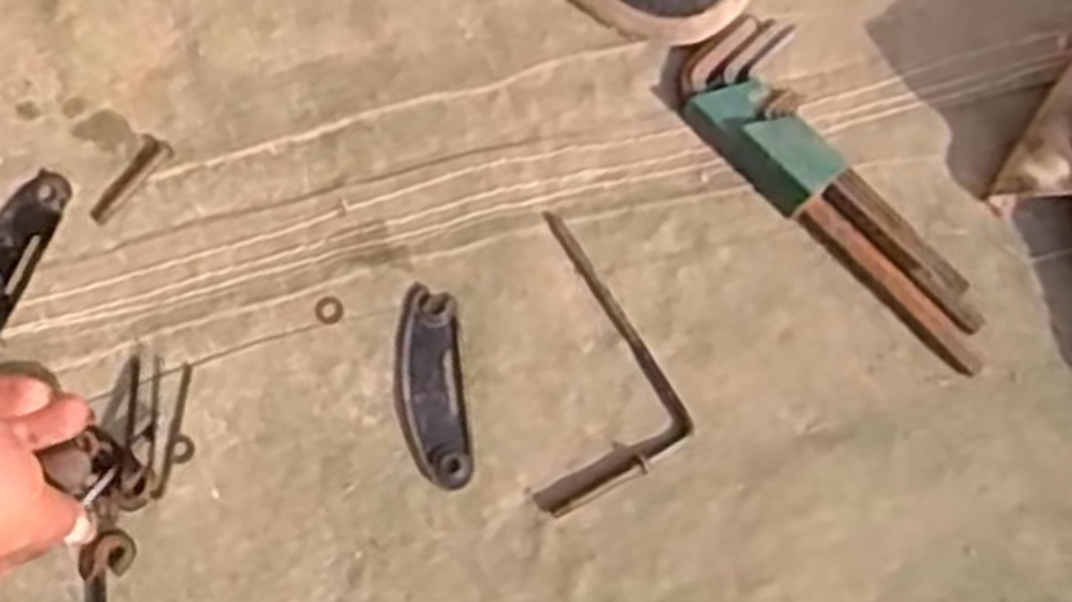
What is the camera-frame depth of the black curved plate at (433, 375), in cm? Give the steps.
Edges: (418, 283), (440, 488)
Physical size across the line of sight ≈ 8.6 cm
Size in the image = √((440 - 418)² + (488 - 283)²) = 206 px
Focal length ≈ 1250 px
Depth = focal length × physical size / size in the image = 1250 × 8.6 / 206 = 52.2 cm
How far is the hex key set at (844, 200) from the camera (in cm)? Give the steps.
Edges: (733, 22), (971, 375)
Physical size across the line of sight ≈ 18.2 cm
Size in the image = √((971 - 733)² + (375 - 22)²) = 426 px
Depth = focal length × physical size / size in the image = 1250 × 18.2 / 426 = 53.4 cm
